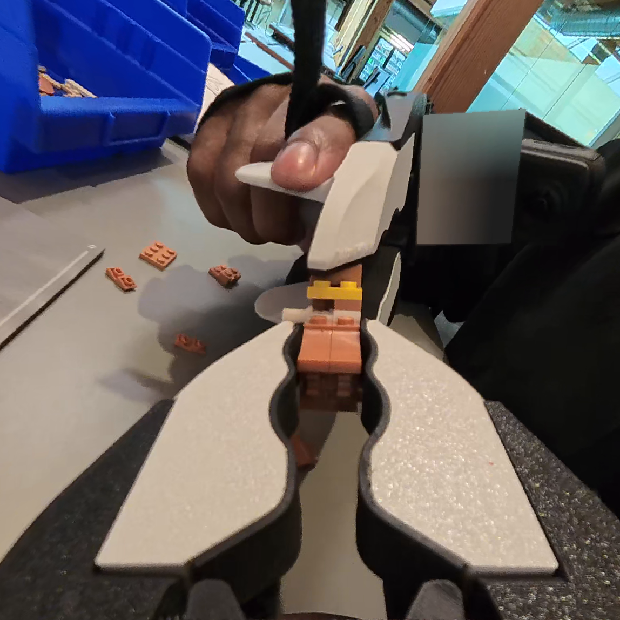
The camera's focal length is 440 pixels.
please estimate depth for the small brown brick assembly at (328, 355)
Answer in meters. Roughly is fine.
0.11 meters from the camera.
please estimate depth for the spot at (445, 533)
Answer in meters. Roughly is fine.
0.06 meters from the camera.
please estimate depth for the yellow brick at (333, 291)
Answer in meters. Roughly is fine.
0.13 meters from the camera.
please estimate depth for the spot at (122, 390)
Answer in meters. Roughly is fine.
0.20 meters from the camera.
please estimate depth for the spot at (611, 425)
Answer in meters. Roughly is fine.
0.24 meters from the camera.
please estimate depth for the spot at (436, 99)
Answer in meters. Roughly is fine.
1.63 meters from the camera.
